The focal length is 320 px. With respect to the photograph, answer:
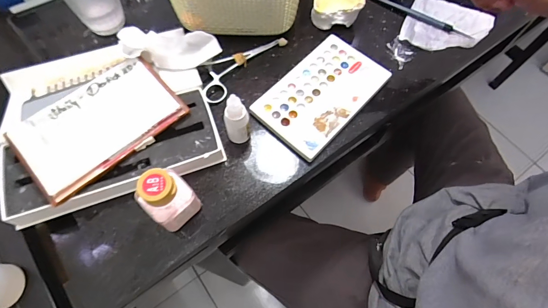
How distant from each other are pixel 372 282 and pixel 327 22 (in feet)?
1.28

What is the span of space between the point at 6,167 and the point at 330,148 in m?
0.33

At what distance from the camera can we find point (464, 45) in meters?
0.42

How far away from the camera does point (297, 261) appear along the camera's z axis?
20.54 inches

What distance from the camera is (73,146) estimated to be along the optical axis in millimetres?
313

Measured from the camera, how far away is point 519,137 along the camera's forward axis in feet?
4.17

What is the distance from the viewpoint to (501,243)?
30.2 centimetres

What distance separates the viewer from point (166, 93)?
1.113ft

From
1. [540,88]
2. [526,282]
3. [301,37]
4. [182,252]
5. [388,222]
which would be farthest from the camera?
[540,88]

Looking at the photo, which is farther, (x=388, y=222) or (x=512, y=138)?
(x=512, y=138)

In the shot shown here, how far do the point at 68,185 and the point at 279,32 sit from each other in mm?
296

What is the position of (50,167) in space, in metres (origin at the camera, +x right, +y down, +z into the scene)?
(-0.211, 0.012, 0.301)

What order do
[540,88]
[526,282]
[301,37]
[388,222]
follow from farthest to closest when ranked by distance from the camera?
[540,88] > [388,222] > [301,37] > [526,282]

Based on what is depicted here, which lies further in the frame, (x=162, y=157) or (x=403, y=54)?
(x=403, y=54)

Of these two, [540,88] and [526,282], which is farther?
[540,88]

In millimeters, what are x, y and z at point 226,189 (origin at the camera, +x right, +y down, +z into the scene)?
(-50, 38, 337)

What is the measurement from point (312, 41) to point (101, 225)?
0.33 meters

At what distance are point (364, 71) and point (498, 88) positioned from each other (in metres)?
1.19

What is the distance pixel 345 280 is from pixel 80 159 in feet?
1.34

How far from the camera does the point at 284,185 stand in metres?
0.34

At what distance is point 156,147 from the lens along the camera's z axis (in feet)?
1.08

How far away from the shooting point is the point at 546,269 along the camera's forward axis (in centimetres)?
22.2

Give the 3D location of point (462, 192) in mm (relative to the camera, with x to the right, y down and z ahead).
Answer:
(300, 61, 509)
